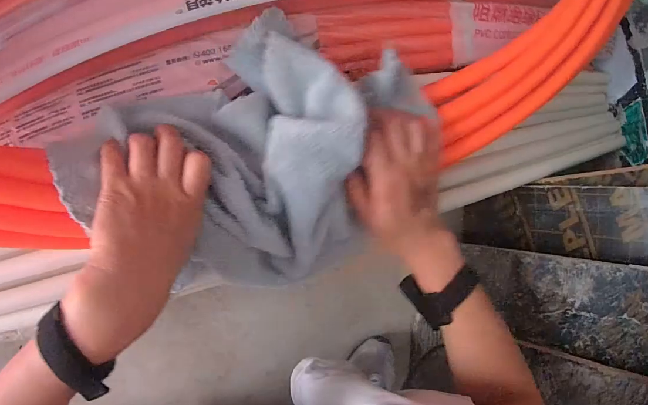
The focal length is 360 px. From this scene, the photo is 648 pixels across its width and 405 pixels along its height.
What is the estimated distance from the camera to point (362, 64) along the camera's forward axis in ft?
1.128

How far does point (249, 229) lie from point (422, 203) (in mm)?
155

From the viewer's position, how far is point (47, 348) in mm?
159

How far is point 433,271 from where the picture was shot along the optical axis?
1.074 ft

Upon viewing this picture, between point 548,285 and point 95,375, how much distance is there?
48.7 cm

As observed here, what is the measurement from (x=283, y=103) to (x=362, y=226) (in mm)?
128

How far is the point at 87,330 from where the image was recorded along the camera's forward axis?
0.560 ft

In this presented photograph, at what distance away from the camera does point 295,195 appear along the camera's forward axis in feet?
0.893

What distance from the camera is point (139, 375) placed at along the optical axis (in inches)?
17.64

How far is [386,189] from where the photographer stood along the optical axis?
0.987 ft

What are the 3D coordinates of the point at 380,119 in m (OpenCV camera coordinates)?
(0.049, -0.069, 0.297)

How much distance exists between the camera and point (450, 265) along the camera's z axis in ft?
1.066

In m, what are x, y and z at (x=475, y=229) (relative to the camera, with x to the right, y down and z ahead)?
(0.253, 0.040, 0.560)

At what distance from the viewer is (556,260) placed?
38.4 centimetres

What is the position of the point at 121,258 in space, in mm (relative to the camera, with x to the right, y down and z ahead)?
(-122, 34, 193)

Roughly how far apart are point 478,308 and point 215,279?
0.248 meters

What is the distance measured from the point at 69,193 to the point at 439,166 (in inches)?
12.65
